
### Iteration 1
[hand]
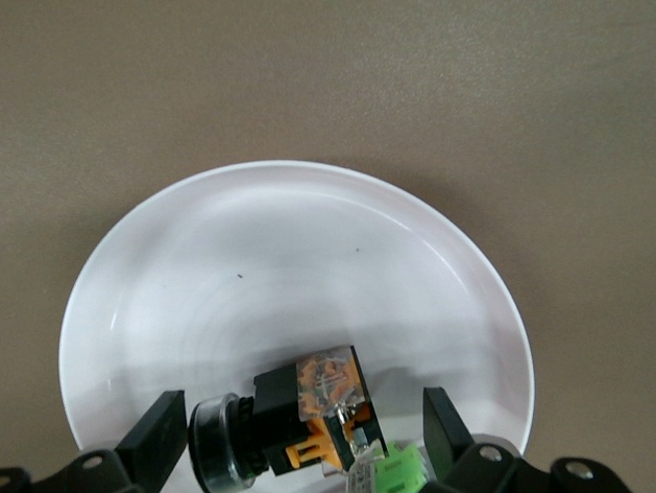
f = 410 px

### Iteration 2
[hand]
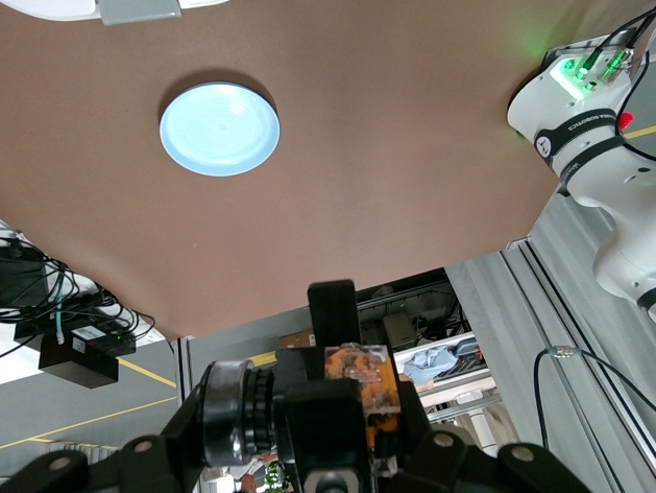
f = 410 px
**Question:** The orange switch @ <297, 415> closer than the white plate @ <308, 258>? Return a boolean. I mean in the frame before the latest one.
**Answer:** True


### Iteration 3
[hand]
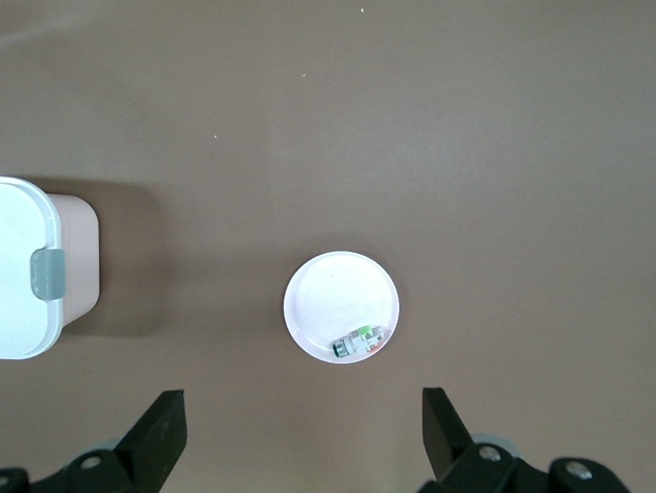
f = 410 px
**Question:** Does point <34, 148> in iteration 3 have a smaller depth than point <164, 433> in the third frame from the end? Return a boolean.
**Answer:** False

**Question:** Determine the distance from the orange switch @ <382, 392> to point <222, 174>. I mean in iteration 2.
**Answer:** 64.3 cm

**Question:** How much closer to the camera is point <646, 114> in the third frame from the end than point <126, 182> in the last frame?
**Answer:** 51.1 cm

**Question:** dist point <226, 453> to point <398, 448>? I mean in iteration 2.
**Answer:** 5.5 cm

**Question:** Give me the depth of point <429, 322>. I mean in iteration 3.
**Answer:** 66.0 cm

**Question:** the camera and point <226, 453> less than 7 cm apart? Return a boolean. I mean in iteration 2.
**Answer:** False

